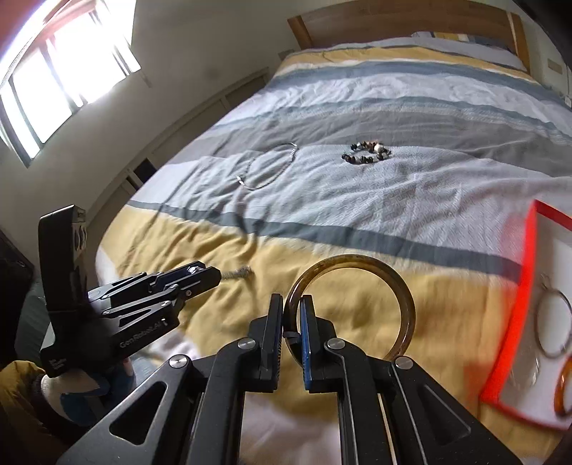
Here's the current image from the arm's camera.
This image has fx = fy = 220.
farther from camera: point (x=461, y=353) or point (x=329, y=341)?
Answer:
point (x=461, y=353)
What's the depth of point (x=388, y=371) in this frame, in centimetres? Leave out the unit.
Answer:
7
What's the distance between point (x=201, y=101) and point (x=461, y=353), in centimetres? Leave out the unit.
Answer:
179
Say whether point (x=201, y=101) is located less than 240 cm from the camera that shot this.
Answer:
Yes
